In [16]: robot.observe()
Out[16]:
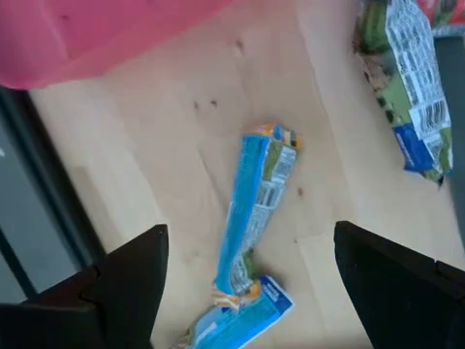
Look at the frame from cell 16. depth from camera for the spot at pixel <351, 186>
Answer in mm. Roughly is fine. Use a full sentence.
The spot at pixel <351, 186> appears at a camera distance of 224 millimetres.

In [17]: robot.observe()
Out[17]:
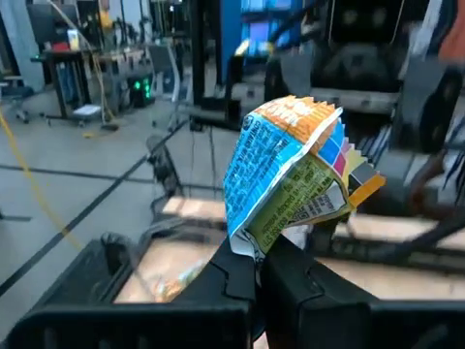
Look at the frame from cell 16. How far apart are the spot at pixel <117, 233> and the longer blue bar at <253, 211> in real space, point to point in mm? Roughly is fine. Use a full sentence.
The estimated distance from the longer blue bar at <253, 211> to the spot at pixel <117, 233> is 125 millimetres.

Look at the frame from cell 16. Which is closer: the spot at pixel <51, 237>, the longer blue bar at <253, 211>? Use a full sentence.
Comparing the spot at pixel <51, 237> and the longer blue bar at <253, 211>, the smaller distance from the camera belongs to the longer blue bar at <253, 211>.

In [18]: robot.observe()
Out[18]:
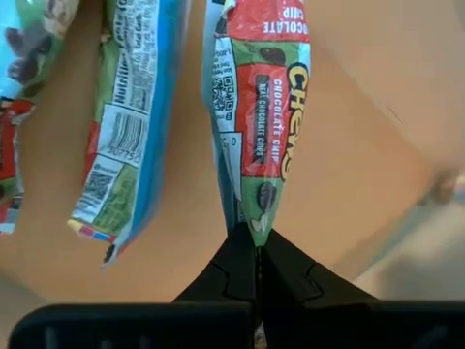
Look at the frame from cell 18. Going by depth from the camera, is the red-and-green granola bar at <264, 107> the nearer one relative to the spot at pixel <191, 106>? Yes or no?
yes

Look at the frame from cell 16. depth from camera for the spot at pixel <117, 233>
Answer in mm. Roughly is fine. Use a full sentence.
The estimated depth of the spot at pixel <117, 233> from the camera is 262 millimetres.

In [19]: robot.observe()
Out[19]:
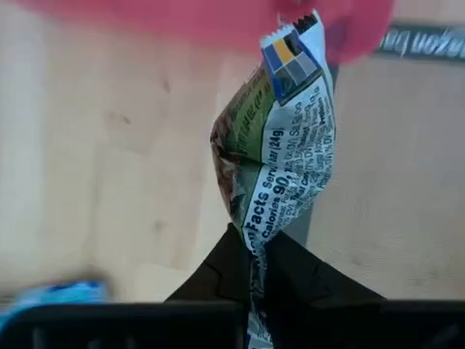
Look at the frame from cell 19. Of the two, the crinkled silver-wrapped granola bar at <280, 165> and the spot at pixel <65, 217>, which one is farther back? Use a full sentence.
Between the crinkled silver-wrapped granola bar at <280, 165> and the spot at pixel <65, 217>, the greater distance from the camera belongs to the spot at pixel <65, 217>.

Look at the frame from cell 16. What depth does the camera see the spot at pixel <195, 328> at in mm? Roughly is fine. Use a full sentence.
The z-distance from the camera to the spot at pixel <195, 328> is 262 millimetres.

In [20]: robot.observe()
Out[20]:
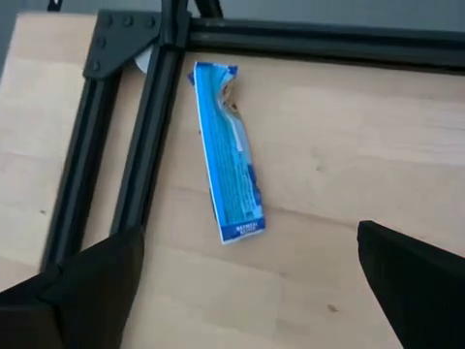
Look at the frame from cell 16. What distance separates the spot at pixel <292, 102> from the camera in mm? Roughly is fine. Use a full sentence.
Seen from the camera, the spot at pixel <292, 102> lies at a depth of 216 millimetres.

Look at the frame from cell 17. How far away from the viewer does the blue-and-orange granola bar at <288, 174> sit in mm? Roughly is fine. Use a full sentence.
Along the camera's viewing axis, the blue-and-orange granola bar at <288, 174> is 74 millimetres out.

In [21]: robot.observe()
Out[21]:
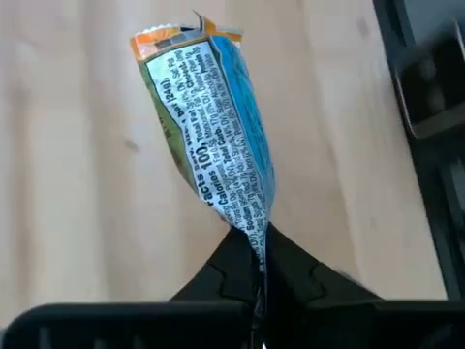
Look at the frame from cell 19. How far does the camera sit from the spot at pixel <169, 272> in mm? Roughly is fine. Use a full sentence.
The distance from the camera to the spot at pixel <169, 272> comes out to 263 millimetres.

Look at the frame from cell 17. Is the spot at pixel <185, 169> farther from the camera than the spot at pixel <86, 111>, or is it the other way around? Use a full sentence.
Depth comparison of the spot at pixel <185, 169> and the spot at pixel <86, 111>: the farther is the spot at pixel <86, 111>.

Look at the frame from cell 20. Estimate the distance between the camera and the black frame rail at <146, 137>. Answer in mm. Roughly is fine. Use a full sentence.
The black frame rail at <146, 137> appears at a camera distance of 242 millimetres.

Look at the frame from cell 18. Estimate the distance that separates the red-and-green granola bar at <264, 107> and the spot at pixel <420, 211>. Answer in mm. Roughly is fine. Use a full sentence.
In the real scene, the red-and-green granola bar at <264, 107> and the spot at pixel <420, 211> are separated by 168 millimetres, point to point.

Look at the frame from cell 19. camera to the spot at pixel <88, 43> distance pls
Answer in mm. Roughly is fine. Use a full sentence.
The depth at the spot at pixel <88, 43> is 242 millimetres.

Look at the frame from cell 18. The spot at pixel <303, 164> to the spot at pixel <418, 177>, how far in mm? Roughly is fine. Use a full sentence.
As the crow flies, the spot at pixel <303, 164> to the spot at pixel <418, 177> is 83 millimetres.

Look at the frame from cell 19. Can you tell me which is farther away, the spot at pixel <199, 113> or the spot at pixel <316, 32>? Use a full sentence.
Comparing the spot at pixel <199, 113> with the spot at pixel <316, 32>, the object at greater depth is the spot at pixel <199, 113>.

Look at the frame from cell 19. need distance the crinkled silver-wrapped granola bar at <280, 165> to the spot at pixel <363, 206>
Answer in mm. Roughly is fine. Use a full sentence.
The distance separating the crinkled silver-wrapped granola bar at <280, 165> and the spot at pixel <363, 206> is roughly 178 millimetres.

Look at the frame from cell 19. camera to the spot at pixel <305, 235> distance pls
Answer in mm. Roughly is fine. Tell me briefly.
The depth of the spot at pixel <305, 235> is 247 millimetres.

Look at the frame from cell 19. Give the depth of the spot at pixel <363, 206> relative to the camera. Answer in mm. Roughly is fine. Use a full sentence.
Seen from the camera, the spot at pixel <363, 206> lies at a depth of 240 millimetres.

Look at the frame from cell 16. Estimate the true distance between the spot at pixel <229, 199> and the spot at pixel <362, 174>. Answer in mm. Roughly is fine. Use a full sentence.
Measured point to point, the spot at pixel <229, 199> and the spot at pixel <362, 174> are 97 millimetres apart.

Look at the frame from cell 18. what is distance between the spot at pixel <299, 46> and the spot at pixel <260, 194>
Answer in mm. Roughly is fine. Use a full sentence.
As the crow flies, the spot at pixel <299, 46> to the spot at pixel <260, 194> is 41 millimetres.

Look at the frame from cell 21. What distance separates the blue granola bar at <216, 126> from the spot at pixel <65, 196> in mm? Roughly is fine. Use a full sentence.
The Euclidean distance from the blue granola bar at <216, 126> to the spot at pixel <65, 196> measures 121 millimetres.

